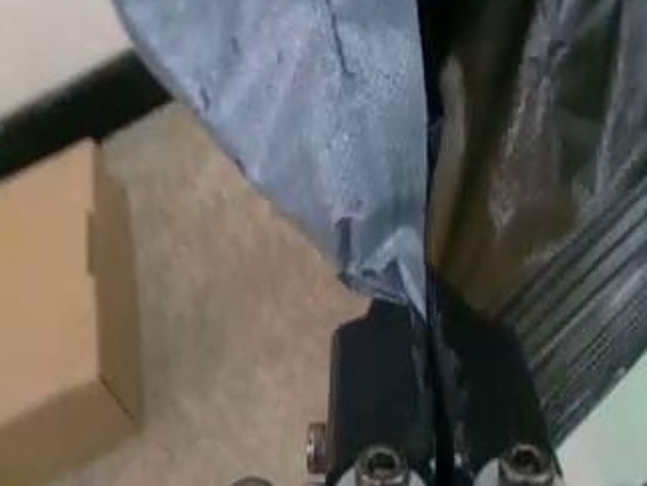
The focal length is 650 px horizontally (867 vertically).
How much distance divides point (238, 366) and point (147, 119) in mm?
238

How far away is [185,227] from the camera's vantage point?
0.513m

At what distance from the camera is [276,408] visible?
0.410 metres

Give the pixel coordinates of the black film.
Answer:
(420, 217)

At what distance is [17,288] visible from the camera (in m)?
0.442

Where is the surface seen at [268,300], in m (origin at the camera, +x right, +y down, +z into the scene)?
(-0.037, 0.031, 0.455)

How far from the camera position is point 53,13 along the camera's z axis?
0.546 metres

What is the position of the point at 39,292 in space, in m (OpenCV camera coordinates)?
(-0.186, 0.025, 0.433)

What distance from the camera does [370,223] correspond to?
0.124 m

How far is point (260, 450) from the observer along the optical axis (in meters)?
0.398

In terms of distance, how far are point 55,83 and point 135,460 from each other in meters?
0.284

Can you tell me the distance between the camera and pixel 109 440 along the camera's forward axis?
41.9 cm

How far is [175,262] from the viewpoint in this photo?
0.498 meters

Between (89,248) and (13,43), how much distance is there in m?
0.189

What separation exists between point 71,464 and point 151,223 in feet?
0.529
